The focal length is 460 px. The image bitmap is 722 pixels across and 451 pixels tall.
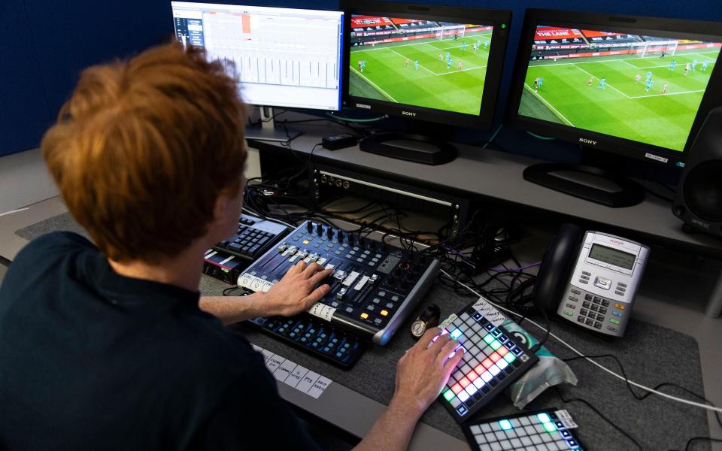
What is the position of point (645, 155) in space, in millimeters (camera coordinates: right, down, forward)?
(728, -180, 1189)

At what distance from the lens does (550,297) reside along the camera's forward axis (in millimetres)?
1062

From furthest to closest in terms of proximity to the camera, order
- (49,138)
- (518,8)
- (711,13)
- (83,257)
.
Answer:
(518,8) > (711,13) > (83,257) > (49,138)

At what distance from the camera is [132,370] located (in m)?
0.53

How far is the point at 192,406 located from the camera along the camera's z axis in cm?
52

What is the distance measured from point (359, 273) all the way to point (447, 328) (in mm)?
246

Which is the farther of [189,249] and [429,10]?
[429,10]

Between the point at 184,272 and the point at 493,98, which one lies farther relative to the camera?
the point at 493,98

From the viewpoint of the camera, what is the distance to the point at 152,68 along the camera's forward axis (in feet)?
1.81

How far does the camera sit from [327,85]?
1.60 m

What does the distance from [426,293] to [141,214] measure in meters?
0.75

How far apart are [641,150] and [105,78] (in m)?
1.21

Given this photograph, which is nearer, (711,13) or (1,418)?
(1,418)

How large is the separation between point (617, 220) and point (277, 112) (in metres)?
1.37

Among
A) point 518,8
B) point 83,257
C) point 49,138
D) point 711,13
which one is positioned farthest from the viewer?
point 518,8

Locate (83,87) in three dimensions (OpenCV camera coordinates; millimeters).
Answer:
(-332, -165, 556)

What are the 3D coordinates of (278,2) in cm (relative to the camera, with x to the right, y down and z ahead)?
(-34, -91, 190)

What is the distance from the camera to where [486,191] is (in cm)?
127

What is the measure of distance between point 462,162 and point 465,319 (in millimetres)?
601

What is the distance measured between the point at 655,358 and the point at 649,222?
33cm

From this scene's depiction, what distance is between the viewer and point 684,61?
111 centimetres

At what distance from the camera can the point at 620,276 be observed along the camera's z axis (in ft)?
3.35

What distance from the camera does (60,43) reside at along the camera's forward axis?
1701 mm
